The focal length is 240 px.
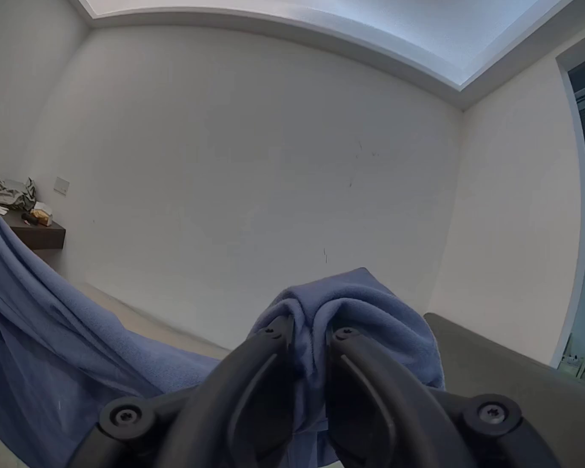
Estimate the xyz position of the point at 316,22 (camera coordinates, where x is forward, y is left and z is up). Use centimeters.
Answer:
(114.5, -13.0, 134.2)

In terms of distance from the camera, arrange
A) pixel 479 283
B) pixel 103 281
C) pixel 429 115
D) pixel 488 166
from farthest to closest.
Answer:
pixel 429 115 > pixel 103 281 > pixel 488 166 > pixel 479 283

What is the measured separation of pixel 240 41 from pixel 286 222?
1219 mm

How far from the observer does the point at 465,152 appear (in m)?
1.196

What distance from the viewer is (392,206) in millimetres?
1257

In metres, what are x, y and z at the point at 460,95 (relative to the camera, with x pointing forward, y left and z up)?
(1.141, -1.083, 0.893)

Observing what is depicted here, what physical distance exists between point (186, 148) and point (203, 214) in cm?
38.5

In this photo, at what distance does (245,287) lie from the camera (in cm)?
121.3

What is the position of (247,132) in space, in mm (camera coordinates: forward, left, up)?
(1216, 249, 542)

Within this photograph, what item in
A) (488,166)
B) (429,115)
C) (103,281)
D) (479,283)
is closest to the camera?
(479,283)

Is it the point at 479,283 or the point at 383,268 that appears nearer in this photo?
the point at 479,283

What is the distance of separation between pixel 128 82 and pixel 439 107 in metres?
2.137

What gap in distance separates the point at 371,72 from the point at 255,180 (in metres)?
1.025

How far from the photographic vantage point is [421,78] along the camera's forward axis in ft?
3.836

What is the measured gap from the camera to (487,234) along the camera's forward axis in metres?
0.904

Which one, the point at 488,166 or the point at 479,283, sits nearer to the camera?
the point at 479,283

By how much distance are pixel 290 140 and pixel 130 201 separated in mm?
975

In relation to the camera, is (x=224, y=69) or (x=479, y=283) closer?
(x=479, y=283)

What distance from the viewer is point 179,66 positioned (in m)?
1.195

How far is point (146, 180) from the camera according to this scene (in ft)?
3.897

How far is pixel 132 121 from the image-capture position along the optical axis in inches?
46.54

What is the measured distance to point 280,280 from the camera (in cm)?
122.2

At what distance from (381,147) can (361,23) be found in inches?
36.66
